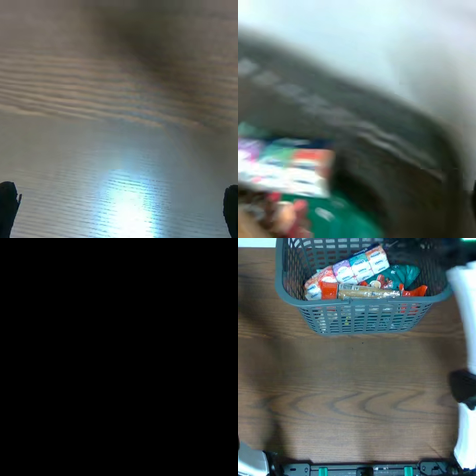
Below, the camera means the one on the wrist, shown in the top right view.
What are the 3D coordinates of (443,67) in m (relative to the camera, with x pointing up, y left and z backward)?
(0.065, -0.108, -0.268)

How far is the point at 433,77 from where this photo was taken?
0.910 feet

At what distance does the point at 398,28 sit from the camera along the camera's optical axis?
0.27 meters

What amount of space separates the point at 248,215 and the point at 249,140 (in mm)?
107

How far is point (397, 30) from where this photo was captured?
0.27 m

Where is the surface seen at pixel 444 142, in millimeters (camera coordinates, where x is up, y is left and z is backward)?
(-34, -125, -305)

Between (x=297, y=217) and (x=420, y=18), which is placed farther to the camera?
(x=297, y=217)

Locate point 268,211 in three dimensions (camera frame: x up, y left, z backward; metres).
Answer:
(-0.127, 0.123, -0.293)

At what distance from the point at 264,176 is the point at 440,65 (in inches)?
11.10

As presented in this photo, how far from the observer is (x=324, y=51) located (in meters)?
0.30

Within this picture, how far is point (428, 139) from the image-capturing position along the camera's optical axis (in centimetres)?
29.8

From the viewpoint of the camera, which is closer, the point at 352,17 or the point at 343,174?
the point at 352,17

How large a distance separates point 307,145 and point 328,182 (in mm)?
62

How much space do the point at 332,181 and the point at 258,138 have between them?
0.440ft

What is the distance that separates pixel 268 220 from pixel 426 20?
0.33m

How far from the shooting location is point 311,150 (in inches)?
12.08

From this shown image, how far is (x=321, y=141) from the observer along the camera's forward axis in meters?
0.32

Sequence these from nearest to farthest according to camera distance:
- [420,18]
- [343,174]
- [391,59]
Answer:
[420,18], [391,59], [343,174]

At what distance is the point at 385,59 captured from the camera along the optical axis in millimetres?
286

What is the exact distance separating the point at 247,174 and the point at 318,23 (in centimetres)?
23.7

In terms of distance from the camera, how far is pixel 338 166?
33.0cm

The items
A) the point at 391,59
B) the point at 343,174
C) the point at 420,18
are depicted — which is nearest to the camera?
the point at 420,18
